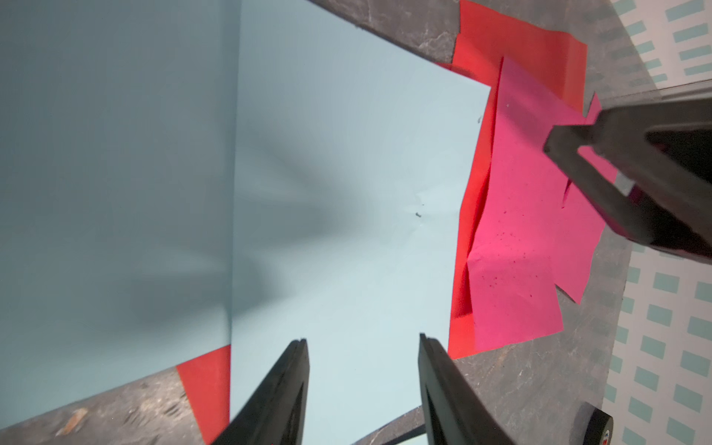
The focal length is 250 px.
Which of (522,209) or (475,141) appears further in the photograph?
(522,209)

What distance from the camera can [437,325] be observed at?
0.180m

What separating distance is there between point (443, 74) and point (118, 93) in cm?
15.6

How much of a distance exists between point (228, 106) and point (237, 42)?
0.023m

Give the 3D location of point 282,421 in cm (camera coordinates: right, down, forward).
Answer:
(-2.2, 5.4, 7.0)

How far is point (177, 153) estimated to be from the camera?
0.091 meters

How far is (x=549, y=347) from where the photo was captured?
302 millimetres

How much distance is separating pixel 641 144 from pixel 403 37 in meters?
0.122

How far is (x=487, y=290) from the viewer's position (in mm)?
200

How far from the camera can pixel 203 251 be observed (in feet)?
0.323

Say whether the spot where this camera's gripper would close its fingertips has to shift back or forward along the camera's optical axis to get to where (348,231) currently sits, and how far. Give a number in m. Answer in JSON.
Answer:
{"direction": "forward", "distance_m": 0.036}

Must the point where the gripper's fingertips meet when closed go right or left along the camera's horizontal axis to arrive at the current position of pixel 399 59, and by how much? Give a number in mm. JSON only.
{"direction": "right", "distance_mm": 21}

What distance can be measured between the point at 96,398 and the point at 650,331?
792 mm

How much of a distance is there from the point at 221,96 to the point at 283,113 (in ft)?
0.076

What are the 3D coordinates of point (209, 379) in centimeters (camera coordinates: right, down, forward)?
(-6.4, 6.5, 10.5)

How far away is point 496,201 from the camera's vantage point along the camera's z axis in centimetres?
19.8

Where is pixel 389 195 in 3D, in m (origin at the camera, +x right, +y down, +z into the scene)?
(0.017, -0.011, 0.142)

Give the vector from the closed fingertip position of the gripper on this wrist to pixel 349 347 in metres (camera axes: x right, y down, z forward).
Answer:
(-0.006, 0.019, 0.045)

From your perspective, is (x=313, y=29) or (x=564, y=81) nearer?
(x=313, y=29)

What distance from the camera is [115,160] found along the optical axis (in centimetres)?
8.2

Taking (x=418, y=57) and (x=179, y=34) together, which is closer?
(x=179, y=34)

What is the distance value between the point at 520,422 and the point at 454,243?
0.252 meters

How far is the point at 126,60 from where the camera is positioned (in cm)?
8.1

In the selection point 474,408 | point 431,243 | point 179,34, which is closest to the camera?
point 474,408

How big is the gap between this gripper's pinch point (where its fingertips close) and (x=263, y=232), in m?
0.062

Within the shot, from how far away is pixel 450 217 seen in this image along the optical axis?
17.3 centimetres

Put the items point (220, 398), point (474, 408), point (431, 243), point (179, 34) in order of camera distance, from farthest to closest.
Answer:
point (431, 243), point (220, 398), point (179, 34), point (474, 408)
